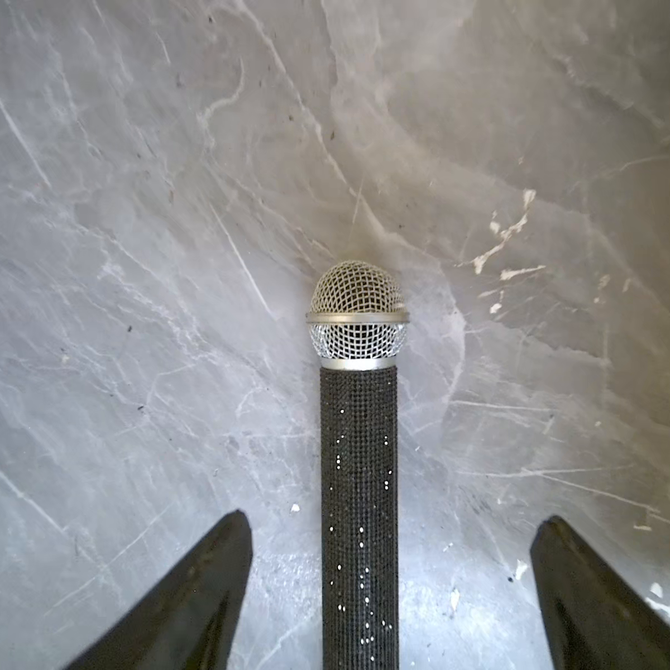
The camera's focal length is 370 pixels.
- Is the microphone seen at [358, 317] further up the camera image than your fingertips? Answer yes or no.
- Yes
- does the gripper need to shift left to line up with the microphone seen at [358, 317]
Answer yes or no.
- Yes
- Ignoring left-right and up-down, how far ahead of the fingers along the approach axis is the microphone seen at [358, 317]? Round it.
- 3 in
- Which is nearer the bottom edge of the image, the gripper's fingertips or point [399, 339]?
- The gripper's fingertips
